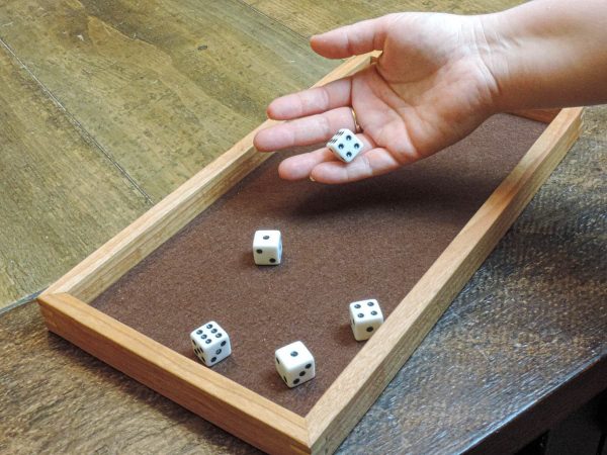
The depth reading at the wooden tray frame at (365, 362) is 56 centimetres.
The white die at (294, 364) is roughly 2 centimetres across.
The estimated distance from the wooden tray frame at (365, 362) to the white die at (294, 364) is 3 centimetres.
